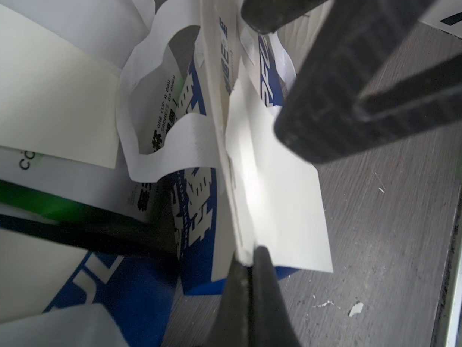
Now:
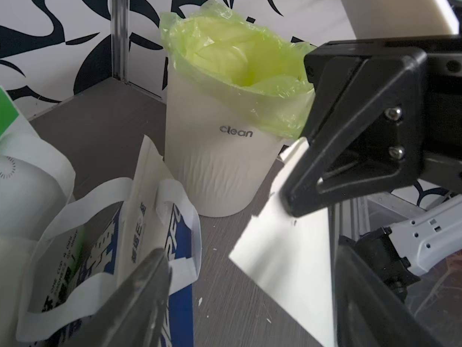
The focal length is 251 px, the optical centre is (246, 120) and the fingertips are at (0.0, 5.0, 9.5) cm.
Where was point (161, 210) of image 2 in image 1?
[246, 39]
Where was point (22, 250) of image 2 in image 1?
[110, 71]
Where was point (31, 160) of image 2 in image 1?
out of view
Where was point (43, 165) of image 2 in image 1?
out of view
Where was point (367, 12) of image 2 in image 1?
out of view
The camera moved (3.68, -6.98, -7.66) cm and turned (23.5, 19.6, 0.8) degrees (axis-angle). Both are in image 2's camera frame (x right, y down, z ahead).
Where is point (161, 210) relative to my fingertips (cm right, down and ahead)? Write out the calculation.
Match in image 1: (246, 39)
Lens distortion: small, but non-square pixels can throw off triangulation
Depth ~ 25.9 cm
Right of the camera ~ -8.8 cm
Down from the camera ~ 8.7 cm
Offset = (right, down, depth) - fingertips = (-8.8, 8.7, 25.9) - (0.0, 5.0, 9.5) = (-8.8, 3.7, 16.4) cm
Between the fingers? no
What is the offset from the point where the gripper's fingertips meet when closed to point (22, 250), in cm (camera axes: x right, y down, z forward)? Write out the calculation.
Match in image 1: (110, 71)
Lens distortion: small, but non-square pixels can throw off triangulation
Depth ~ 22.3 cm
Right of the camera ~ -20.0 cm
Down from the camera ~ 10.8 cm
Offset = (right, down, depth) - fingertips = (-20.0, 10.8, 22.3) - (0.0, 5.0, 9.5) = (-20.0, 5.8, 12.8) cm
Between the fingers? no
